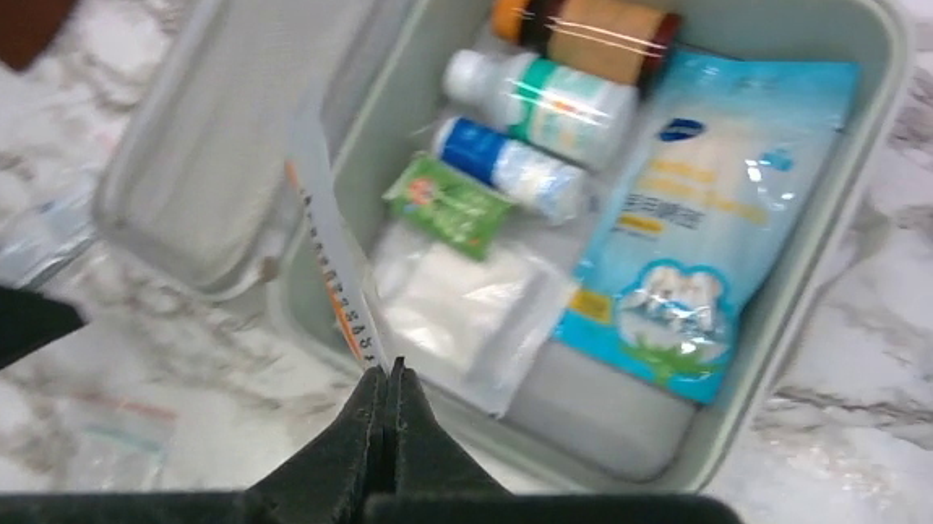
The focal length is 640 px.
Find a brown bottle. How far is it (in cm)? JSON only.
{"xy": [614, 39], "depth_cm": 32.6}
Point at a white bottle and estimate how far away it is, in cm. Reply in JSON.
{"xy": [552, 107], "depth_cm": 32.8}
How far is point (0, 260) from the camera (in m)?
0.479
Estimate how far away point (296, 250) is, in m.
0.319
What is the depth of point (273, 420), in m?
0.394
